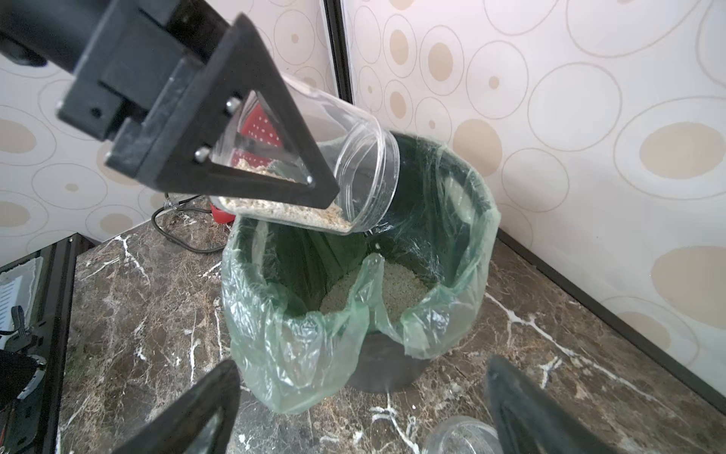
What's the left-right, up-down, front-back correction to get the jaws on the jar at (359, 148)?
Options: left: 0.3 centimetres, down: 5.8 centimetres, forward: 9.4 centimetres | left: 0.3 centimetres, up: 5.8 centimetres, forward: 9.4 centimetres
left: 0.3 centimetres, up: 5.8 centimetres, forward: 9.4 centimetres
